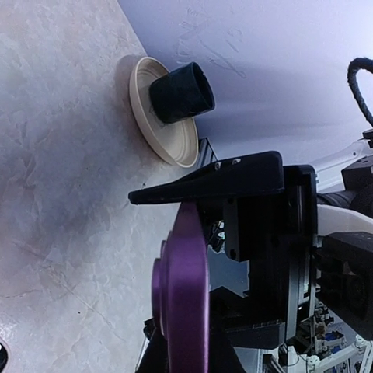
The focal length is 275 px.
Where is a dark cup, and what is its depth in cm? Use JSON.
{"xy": [182, 92], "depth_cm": 41.3}
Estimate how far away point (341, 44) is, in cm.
46.1
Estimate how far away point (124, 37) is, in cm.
42.5
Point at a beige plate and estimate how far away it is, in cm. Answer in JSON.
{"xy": [174, 140], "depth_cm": 48.5}
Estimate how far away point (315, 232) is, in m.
0.145
